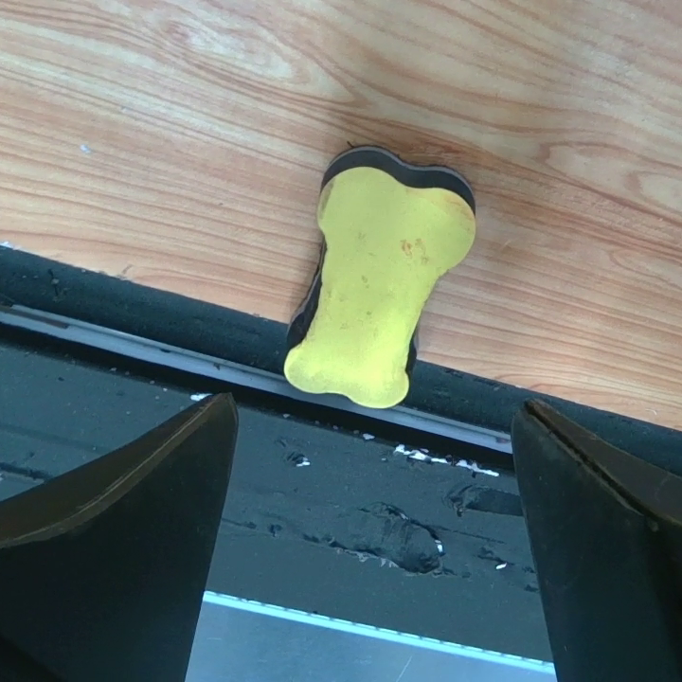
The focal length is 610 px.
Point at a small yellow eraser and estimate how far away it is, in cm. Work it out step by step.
Location: (380, 291)
Opposite edges: (351, 401), (409, 162)
Apparent span = √((409 - 351)² + (401 - 162)²) = 246 px
True span ≈ 7.0 cm
Distance = focal length × true span / apparent span = 610 × 7.0 / 246 = 17.4 cm
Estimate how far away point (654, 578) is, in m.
0.071
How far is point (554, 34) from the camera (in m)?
0.136
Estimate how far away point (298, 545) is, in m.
0.251
